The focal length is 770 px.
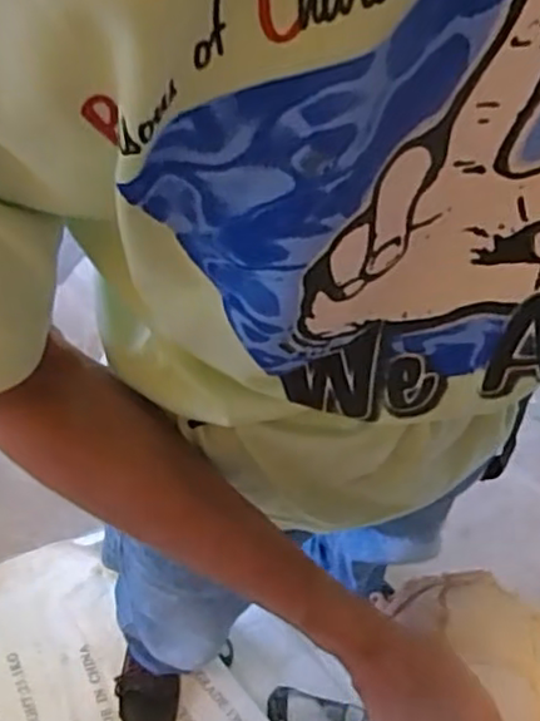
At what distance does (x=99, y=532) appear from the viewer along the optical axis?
1.331 m

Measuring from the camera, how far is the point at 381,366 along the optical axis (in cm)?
36.4

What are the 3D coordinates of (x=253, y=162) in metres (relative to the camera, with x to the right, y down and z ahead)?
(-0.005, -0.055, 0.227)

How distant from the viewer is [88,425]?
1.301 feet

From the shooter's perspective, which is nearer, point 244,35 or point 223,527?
point 244,35

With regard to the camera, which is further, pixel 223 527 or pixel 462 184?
pixel 223 527

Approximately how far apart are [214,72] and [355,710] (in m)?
1.187

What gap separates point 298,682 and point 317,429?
92.4cm

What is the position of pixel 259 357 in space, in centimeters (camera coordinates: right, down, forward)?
(-0.5, 0.0, 32.6)

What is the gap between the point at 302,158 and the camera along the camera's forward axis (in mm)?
226

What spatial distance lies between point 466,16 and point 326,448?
0.274 metres

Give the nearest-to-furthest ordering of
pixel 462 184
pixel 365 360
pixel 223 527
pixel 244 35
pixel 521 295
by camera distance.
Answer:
1. pixel 244 35
2. pixel 462 184
3. pixel 521 295
4. pixel 365 360
5. pixel 223 527

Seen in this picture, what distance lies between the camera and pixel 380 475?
0.465 meters

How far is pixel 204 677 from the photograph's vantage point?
1.195 metres

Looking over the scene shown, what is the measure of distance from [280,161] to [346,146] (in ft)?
0.062

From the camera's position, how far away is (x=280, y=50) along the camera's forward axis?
0.201 metres

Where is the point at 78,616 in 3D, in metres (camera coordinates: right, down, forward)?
(-0.325, 0.434, 1.240)

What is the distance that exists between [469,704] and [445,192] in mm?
277

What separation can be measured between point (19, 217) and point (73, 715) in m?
1.100

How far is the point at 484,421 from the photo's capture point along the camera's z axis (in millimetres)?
481

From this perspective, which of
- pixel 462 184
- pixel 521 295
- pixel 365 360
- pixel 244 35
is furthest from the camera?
pixel 365 360

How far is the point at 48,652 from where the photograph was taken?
47.51 inches

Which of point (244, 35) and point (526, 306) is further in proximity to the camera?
point (526, 306)
